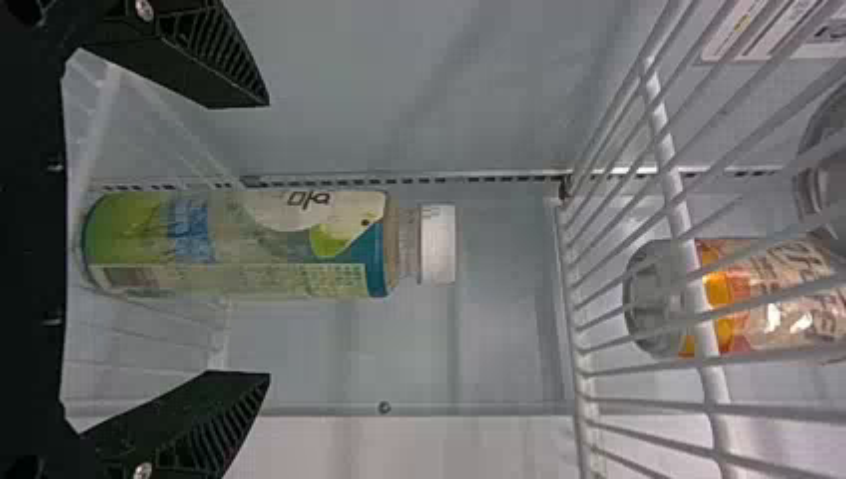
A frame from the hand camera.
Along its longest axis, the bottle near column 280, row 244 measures 17 cm.
